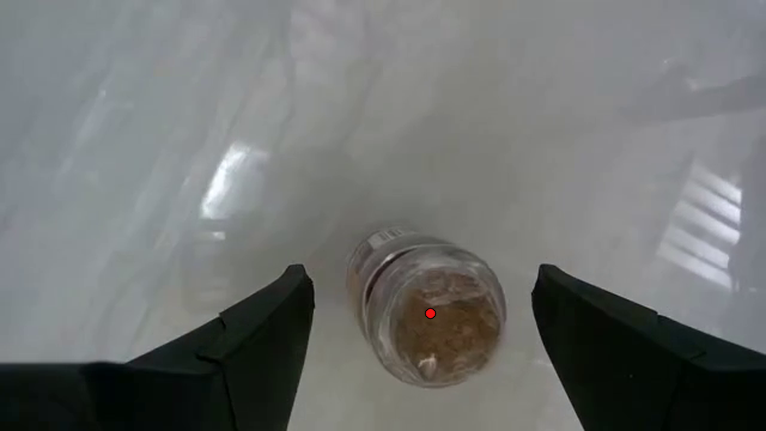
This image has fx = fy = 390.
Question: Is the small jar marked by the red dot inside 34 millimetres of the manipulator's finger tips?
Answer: Yes.

